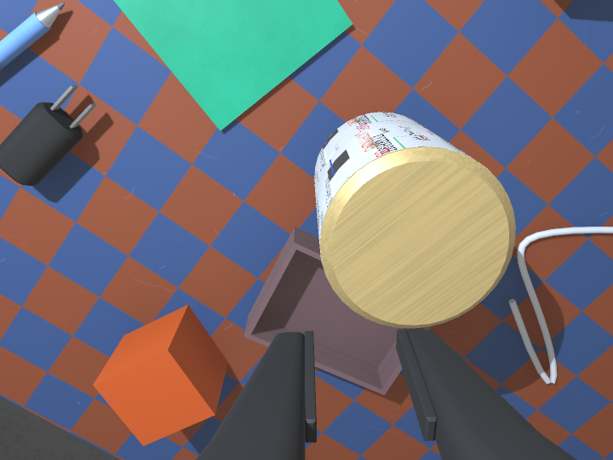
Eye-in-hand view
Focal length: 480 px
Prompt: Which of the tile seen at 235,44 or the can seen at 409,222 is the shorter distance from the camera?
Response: the can

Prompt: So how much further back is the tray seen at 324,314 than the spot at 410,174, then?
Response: 14.2 cm

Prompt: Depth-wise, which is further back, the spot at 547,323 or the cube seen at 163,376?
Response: the spot at 547,323

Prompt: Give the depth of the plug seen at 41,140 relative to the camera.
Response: 25.1 cm

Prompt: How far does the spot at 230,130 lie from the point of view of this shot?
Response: 27.0 cm

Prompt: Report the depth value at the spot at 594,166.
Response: 27.9 cm

